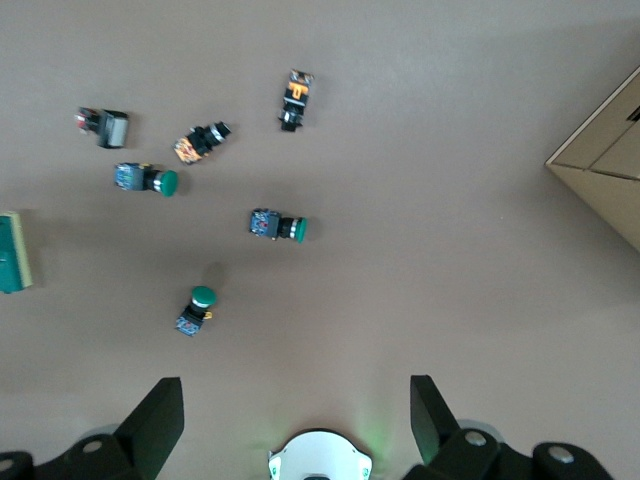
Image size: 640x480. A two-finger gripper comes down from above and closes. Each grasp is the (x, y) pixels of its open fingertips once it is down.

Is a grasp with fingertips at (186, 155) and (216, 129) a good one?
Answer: No

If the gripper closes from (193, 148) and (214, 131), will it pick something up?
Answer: No

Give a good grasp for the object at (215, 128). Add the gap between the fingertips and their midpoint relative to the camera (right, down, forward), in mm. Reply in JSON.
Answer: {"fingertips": [[191, 123], [217, 157]], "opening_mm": 56, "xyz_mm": [-165, -141, 540]}

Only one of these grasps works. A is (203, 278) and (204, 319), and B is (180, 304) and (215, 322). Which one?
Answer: B

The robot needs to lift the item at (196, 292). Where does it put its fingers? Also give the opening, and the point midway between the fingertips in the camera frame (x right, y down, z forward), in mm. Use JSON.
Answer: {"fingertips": [[181, 300], [217, 320]], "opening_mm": 65, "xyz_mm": [-197, 111, 620]}

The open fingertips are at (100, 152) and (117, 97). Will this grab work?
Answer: Yes

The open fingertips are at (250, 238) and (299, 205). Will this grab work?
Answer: Yes

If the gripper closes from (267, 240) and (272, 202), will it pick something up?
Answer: Yes

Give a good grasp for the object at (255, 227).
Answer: [[275, 241], [283, 205]]

